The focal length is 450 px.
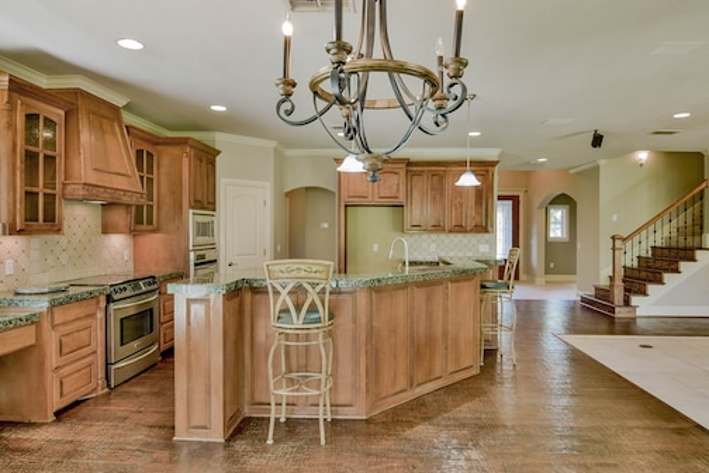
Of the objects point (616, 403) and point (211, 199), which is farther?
point (211, 199)

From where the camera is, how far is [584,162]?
859 centimetres

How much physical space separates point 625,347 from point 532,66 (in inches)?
146

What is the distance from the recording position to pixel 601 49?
3239 mm

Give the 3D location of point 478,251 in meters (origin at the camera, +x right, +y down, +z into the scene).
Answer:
(1.97, 0.23, 7.04)

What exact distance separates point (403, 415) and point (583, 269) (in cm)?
727

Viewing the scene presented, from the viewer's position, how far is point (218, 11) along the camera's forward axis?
2805 mm

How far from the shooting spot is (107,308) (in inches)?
153

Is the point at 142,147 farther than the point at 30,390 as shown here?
Yes

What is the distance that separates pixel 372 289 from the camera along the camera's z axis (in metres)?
3.31

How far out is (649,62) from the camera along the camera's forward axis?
11.3ft

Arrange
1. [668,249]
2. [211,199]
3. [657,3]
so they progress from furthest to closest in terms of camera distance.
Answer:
[668,249]
[211,199]
[657,3]

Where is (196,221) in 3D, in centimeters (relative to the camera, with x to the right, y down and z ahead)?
(-185, -17, 536)

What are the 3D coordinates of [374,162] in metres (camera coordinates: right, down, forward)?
(0.10, -0.35, 2.14)

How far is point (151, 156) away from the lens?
16.9 feet

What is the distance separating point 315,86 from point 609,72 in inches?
115

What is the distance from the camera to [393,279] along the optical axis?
337 cm

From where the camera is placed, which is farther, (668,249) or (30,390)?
(668,249)

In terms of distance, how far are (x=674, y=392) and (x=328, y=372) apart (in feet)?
9.94

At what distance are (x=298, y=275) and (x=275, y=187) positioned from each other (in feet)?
13.7

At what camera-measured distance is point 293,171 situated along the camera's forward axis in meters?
7.38

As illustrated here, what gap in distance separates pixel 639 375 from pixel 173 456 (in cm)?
412

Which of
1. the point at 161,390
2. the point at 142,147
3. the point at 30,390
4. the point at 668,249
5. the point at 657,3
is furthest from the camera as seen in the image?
the point at 668,249
